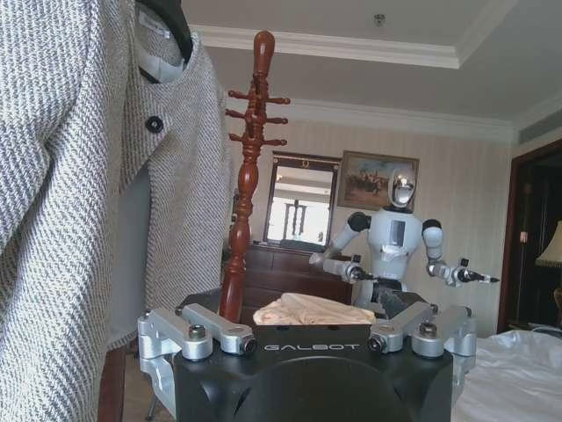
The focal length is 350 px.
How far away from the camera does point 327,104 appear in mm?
3824

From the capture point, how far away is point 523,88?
298.6cm

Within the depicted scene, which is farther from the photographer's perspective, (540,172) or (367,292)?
(540,172)

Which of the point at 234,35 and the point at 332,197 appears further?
the point at 332,197

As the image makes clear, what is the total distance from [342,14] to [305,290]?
7.557ft

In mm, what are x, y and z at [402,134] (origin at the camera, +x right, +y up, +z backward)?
(1310, 886, -3772)

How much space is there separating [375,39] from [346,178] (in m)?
1.425

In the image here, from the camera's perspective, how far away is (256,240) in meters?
3.717

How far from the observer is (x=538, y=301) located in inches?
131.14

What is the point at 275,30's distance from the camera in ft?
9.236

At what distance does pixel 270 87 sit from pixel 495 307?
3.261 meters

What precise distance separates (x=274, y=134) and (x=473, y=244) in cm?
244.4

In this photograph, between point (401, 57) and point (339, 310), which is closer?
point (339, 310)

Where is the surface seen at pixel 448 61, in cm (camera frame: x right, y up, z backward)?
(134.1, 125.6, -278.2)

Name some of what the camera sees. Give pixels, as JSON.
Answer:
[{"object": "black hanger", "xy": [171, 27]}, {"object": "grey jacket", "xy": [79, 220]}]

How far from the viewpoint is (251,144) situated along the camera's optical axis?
138.3 centimetres

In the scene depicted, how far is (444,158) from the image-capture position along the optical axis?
12.206 ft

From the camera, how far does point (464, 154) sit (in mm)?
3710
